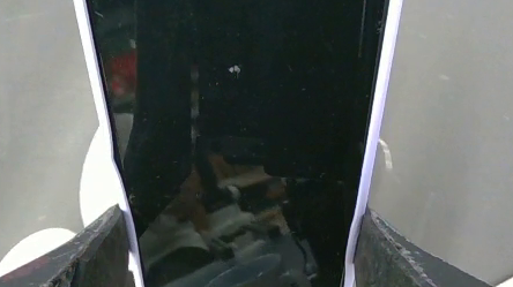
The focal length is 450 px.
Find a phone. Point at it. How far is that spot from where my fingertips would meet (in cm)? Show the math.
Where the fingertips would meet: pixel (248, 219), depth: about 14.9 cm
Phone: pixel (238, 42), depth: about 10.7 cm
Ahead = object depth - fingertip depth = 10.7 - 14.9 = -4.2 cm
Right of the fingertips: about -0.1 cm
Down from the fingertips: about -4.8 cm
Distance = sqrt(ahead^2 + right^2 + down^2) = sqrt((-4.2)^2 + (-0.1)^2 + (-4.8)^2) = 6.4 cm
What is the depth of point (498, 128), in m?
0.290
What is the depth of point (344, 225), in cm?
13.6
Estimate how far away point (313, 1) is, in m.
0.101
